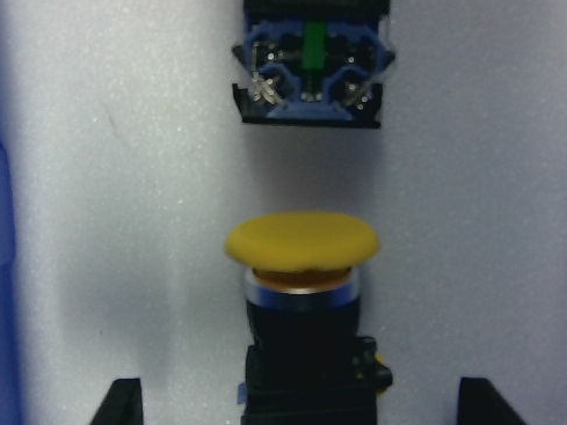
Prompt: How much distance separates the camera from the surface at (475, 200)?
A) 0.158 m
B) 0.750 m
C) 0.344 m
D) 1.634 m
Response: A

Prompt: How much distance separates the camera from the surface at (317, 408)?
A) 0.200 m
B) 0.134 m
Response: B

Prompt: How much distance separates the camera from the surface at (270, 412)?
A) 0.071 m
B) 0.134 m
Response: B

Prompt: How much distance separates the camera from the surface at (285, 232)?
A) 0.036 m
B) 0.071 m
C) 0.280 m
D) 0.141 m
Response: D

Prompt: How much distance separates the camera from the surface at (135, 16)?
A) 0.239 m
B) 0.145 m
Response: B

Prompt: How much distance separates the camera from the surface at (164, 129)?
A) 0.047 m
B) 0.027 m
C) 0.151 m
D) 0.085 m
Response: C

